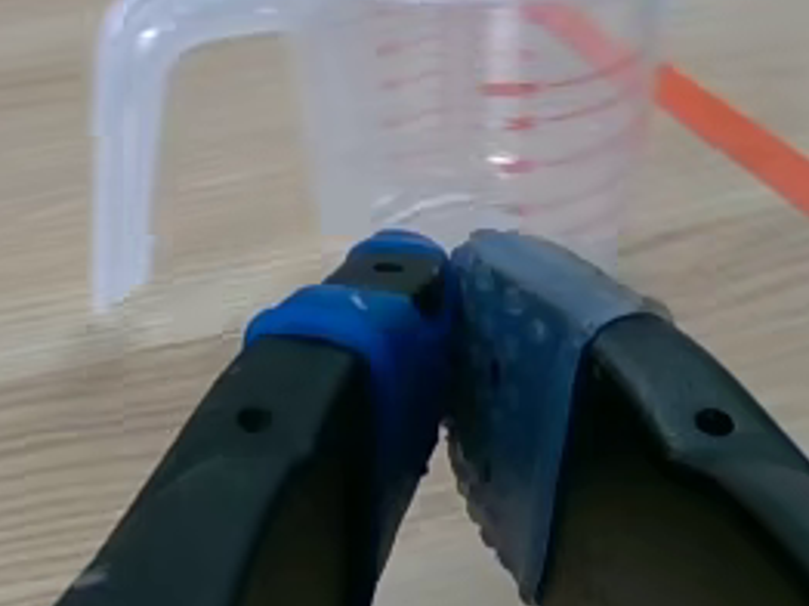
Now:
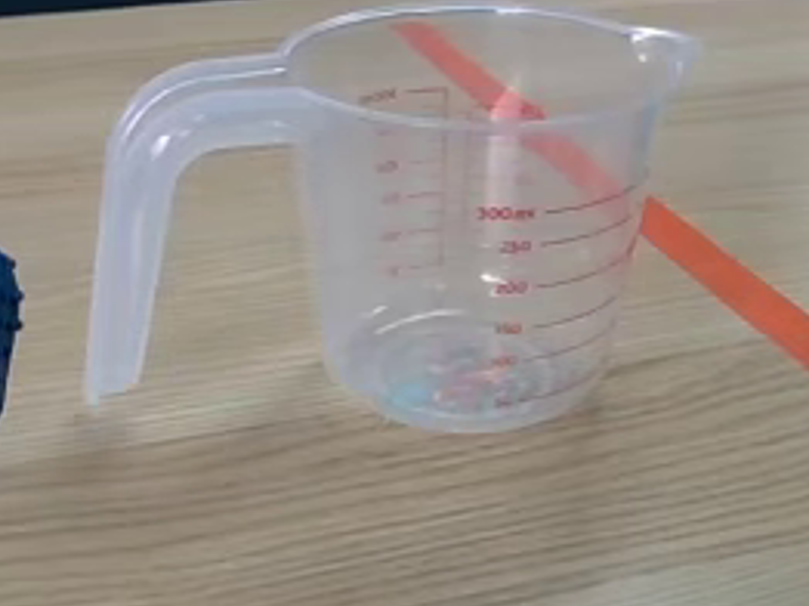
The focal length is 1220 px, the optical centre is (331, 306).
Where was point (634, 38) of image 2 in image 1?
out of view
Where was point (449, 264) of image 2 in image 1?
[454, 147]
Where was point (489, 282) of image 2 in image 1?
[496, 163]
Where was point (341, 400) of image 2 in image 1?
hidden
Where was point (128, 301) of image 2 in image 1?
[126, 205]
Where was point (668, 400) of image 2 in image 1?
[690, 275]
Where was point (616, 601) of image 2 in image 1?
hidden
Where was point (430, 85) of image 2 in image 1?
out of view
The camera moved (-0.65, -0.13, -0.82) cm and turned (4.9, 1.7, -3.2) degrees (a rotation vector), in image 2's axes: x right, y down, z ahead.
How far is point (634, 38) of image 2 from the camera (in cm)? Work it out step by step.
Same point in image 1: out of view, so can't triangulate
Depth ≈ 29.4 cm
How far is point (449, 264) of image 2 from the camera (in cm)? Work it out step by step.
Same point in image 1: (454, 147)
Lens distortion: small
With the camera's turn undone = (454, 147) rotated by (-4.9, -1.7, 3.2) degrees = (422, 258)
Disparity in x = 422 − 449 = -27 px
Pixels from centre = 422 − 331 = 91 px
Depth = (focal length × move right − pixels from centre × move ahead) / disparity = (1220 × (-0.65) − 91 × (-0.82)) / (-27) = (-793 − (-74.62)) / (-27) = -718.38 / (-27) = 26.6 cm
